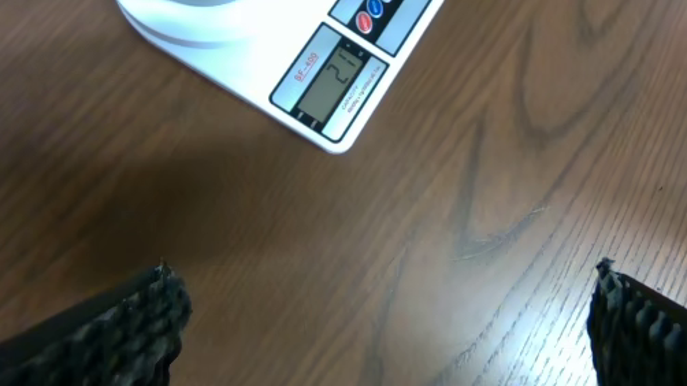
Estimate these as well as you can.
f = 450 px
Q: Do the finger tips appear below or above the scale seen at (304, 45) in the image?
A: below
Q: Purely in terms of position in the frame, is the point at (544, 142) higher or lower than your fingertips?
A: higher
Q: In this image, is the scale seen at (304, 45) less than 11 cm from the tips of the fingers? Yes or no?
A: no
